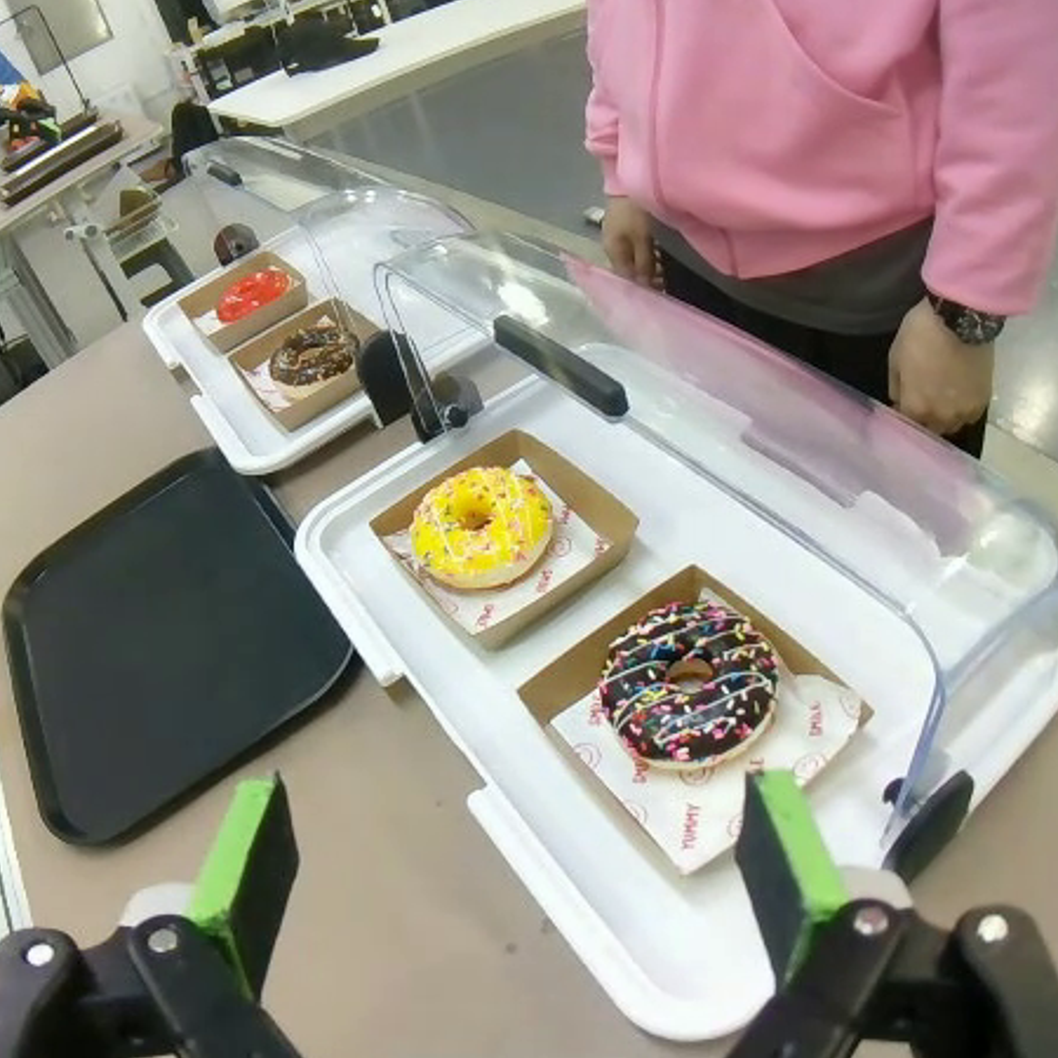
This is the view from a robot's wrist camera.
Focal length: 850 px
[request] For this photo, is the yellow donut or the white tray at pixel column 666, row 941 closer to the camera? Reply in plain English.
[reply] Checking the yellow donut against the white tray at pixel column 666, row 941, the one with less depth is the white tray.
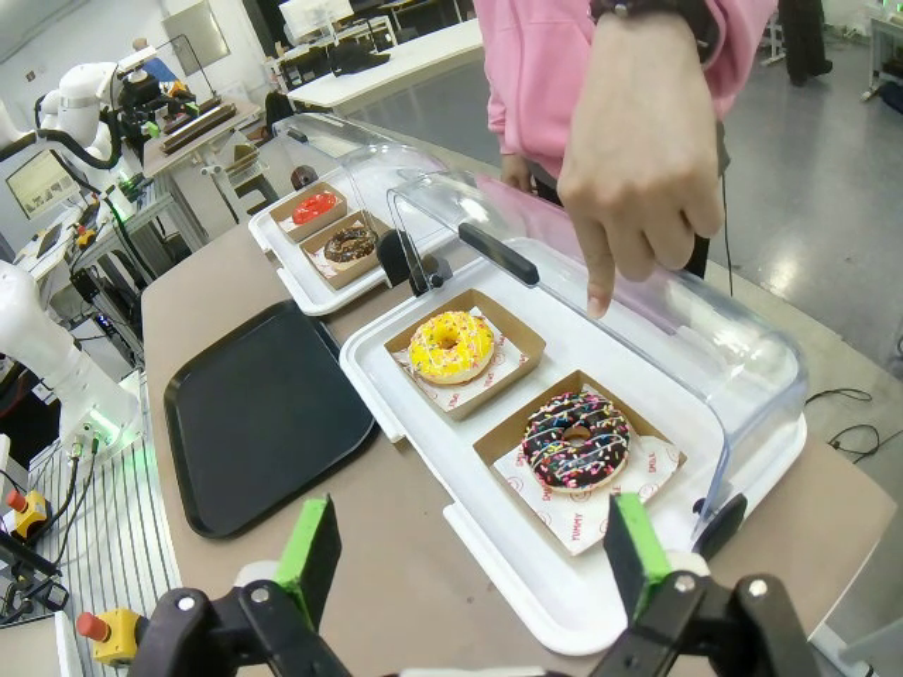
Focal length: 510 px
[request] For this photo, is the white tray at pixel column 562, row 595 or the yellow donut closer to the camera? Reply in plain English.
[reply] Checking the white tray at pixel column 562, row 595 against the yellow donut, the one with less depth is the white tray.
